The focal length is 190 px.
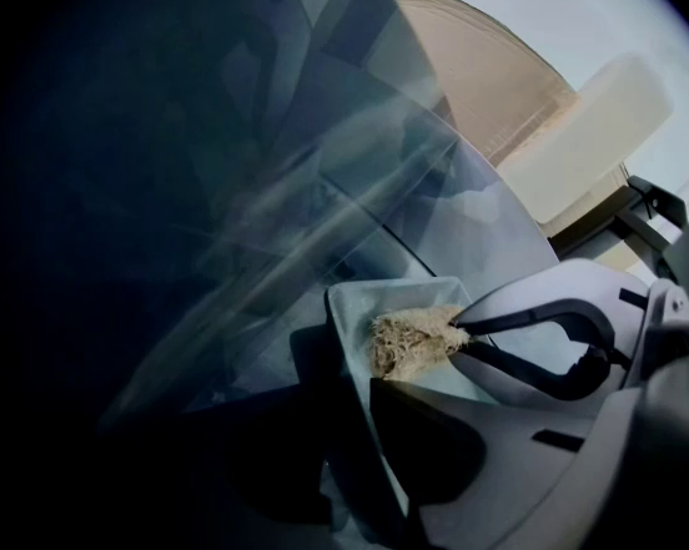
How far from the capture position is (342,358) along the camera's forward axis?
9.4 centimetres

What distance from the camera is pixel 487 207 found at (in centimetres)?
15.6

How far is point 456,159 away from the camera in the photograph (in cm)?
15.0

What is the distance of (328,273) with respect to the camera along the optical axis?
0.16 meters

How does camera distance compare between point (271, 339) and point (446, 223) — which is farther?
point (446, 223)

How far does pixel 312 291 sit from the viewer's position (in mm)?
145

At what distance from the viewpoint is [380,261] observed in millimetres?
199

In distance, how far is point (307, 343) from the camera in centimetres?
12.4

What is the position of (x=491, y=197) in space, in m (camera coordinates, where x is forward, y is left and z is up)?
(0.149, -0.141, 0.078)

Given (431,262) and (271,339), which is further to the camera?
(431,262)

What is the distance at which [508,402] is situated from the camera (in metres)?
0.07

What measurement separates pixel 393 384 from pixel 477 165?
19.6 centimetres

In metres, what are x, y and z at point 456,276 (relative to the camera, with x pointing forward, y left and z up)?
(0.216, -0.140, 0.000)

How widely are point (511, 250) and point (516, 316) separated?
0.13 meters

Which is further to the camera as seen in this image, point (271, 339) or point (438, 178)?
point (438, 178)

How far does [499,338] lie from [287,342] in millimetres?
288

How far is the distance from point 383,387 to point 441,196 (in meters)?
0.19

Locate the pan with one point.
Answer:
(376, 303)
